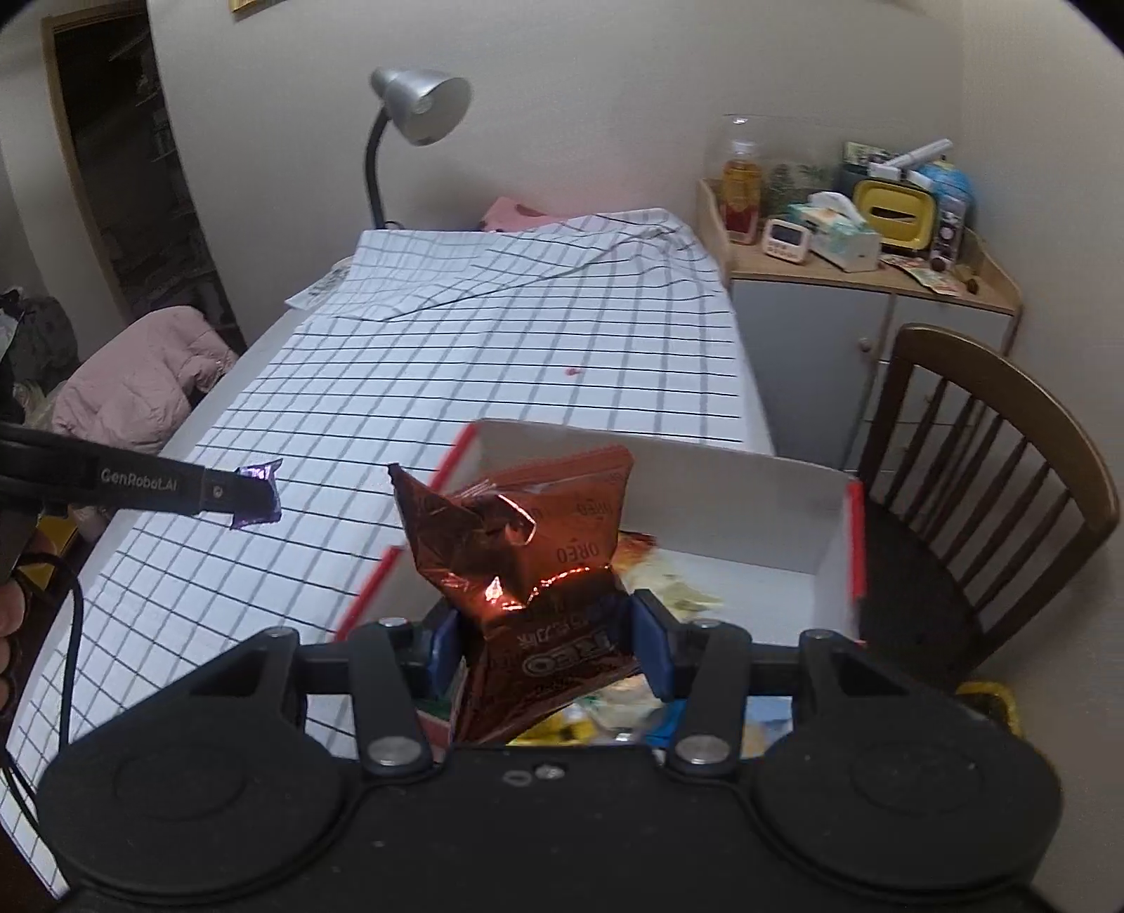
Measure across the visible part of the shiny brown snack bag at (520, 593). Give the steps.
True size ~ 7.0 cm
Edges: (511, 469), (531, 724)
Apparent size = sqrt((531 - 511)**2 + (724 - 469)**2) = 256 px
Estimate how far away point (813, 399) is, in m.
0.87
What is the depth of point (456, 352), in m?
0.68
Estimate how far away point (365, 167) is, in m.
0.82
